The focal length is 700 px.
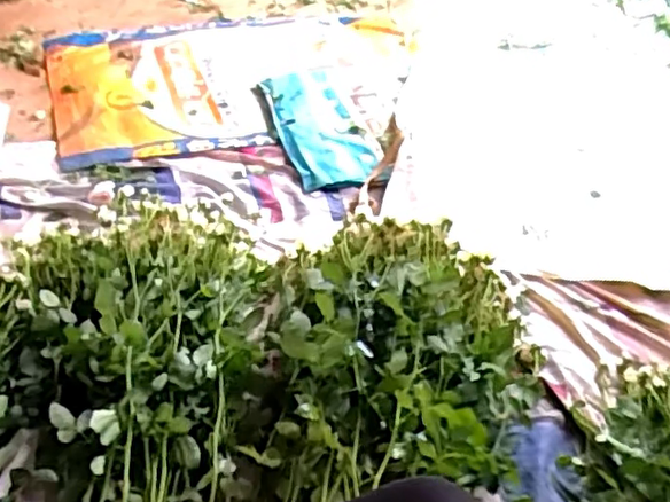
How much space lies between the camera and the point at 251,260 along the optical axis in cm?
112.2

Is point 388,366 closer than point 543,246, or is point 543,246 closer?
point 388,366

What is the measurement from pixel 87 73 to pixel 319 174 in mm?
596

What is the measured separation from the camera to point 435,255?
100.9cm

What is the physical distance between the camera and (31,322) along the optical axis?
95.7 cm

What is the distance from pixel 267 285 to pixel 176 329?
189mm

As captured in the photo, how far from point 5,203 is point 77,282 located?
0.968ft

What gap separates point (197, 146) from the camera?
1395 mm

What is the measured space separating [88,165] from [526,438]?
908 mm

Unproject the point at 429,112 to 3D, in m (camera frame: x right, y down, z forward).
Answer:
(0.212, -0.311, 1.560)

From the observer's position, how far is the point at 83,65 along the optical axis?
1551mm

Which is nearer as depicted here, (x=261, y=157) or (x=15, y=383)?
(x=15, y=383)

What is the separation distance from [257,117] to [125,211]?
20.35 inches

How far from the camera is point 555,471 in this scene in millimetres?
948

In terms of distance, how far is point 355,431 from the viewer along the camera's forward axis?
2.737ft

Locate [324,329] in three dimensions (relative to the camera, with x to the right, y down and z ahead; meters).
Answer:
(-0.014, 0.098, 0.892)

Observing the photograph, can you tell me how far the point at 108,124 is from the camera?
1.406m

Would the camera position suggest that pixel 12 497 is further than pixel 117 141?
No

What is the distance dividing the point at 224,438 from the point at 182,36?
1187mm

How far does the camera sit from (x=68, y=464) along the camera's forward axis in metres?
0.844

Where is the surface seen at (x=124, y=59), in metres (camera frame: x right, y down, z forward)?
(-0.491, -0.448, 1.616)

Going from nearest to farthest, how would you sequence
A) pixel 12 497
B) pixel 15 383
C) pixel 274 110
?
pixel 12 497 < pixel 15 383 < pixel 274 110

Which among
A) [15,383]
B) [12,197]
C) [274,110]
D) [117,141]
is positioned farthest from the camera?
[274,110]
